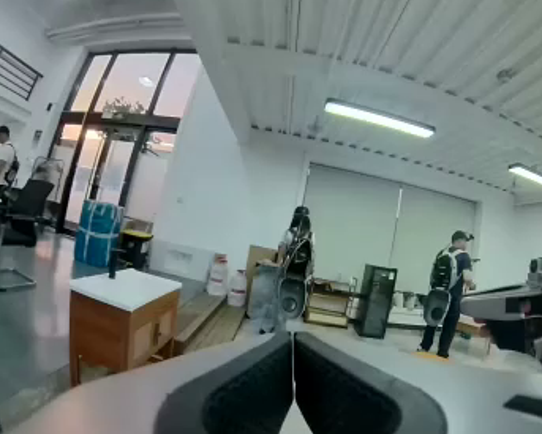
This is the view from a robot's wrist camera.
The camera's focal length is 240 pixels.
> which one is more distant the point at (291, 24) or the point at (141, 265)
The point at (141, 265).
> Figure out whether the point at (158, 90) or the point at (337, 41) is nearer the camera.
The point at (337, 41).
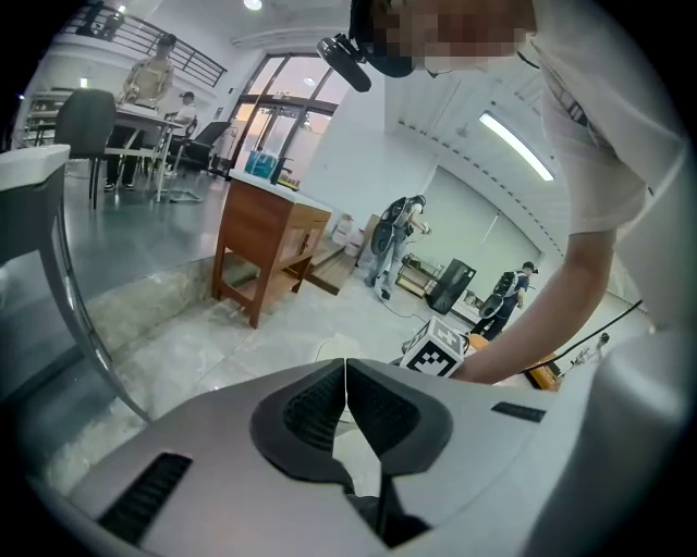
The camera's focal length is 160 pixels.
> which one is more distant the point at (310, 268) or the point at (437, 201)
The point at (437, 201).
> Figure out whether the point at (362, 324) or the point at (344, 233) is nearer the camera.
The point at (362, 324).
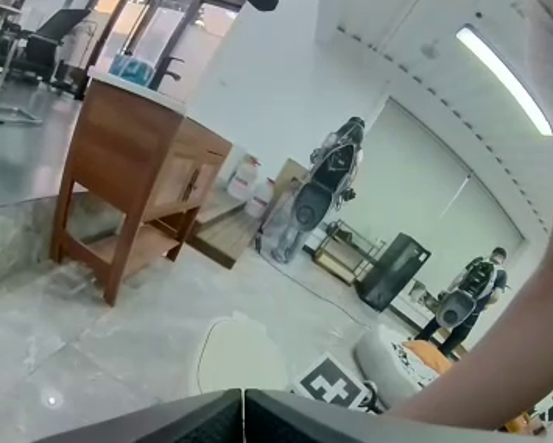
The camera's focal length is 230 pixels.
> which one is more distant the point at (229, 237) or the point at (270, 119)
The point at (270, 119).
> Figure out whether the point at (197, 323) or the point at (354, 83) is nearer the camera.
The point at (197, 323).
